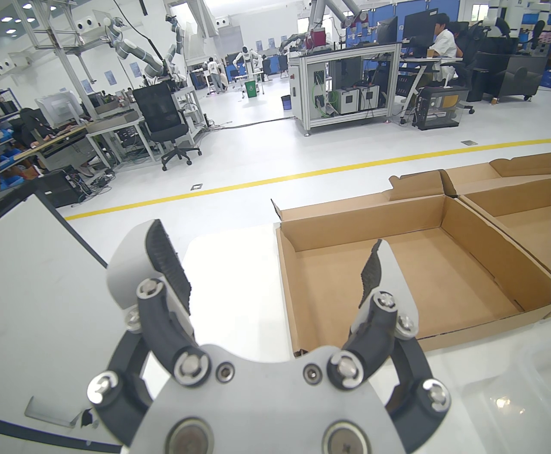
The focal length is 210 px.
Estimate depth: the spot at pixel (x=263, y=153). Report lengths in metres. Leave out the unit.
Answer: 2.67
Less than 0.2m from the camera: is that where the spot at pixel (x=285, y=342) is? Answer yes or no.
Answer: no
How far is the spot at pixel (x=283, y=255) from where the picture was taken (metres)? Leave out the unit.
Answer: 0.31
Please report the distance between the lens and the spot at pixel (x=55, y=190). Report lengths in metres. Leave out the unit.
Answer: 2.55
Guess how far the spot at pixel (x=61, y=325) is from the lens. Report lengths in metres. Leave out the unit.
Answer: 0.39
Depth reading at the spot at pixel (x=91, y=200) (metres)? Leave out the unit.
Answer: 2.59
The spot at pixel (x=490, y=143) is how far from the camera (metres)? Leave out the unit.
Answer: 1.98
